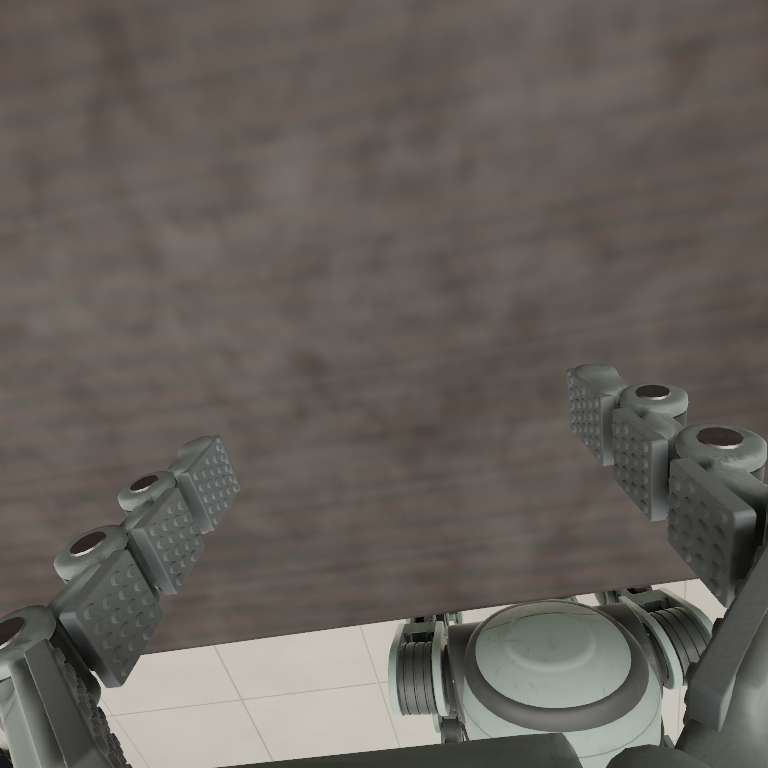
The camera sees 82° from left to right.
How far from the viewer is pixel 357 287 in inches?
8.93

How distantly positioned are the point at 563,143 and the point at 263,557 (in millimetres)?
297

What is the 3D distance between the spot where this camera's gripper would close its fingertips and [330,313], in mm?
104

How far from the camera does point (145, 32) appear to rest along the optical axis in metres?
0.188

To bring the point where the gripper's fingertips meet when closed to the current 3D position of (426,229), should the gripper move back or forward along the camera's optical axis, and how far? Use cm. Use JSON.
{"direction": "forward", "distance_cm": 6.7}

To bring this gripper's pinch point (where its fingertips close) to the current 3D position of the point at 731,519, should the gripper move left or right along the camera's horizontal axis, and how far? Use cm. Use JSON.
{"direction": "right", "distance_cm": 5.5}

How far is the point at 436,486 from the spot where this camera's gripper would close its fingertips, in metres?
0.135

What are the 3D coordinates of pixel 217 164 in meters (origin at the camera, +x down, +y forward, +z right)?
(-0.104, 0.207, -0.079)

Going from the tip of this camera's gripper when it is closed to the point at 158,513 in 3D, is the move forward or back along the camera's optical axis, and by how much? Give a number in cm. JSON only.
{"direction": "back", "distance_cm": 3.6}

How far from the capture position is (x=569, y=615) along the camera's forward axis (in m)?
0.580

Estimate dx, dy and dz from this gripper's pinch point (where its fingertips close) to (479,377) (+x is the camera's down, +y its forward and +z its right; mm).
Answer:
(-20, 95, 50)

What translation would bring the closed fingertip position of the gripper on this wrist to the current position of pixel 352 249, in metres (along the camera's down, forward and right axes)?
(-0.084, 0.071, -0.019)

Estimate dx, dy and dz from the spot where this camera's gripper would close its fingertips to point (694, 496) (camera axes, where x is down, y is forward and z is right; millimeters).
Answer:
(5, -66, 56)

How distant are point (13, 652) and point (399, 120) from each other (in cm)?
21.9

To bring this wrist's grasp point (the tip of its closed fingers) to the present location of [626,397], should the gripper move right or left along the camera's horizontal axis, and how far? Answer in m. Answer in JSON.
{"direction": "right", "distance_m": 0.060}

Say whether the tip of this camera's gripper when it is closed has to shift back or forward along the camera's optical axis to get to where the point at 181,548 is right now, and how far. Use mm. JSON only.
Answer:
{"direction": "back", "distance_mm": 31}

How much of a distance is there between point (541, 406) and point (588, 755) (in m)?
0.499

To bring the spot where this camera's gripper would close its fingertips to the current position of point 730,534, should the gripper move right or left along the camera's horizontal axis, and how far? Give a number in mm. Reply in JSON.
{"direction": "right", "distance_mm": 56}

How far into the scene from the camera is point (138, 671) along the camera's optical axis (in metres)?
1.510

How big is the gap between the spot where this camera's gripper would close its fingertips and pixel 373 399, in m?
0.102
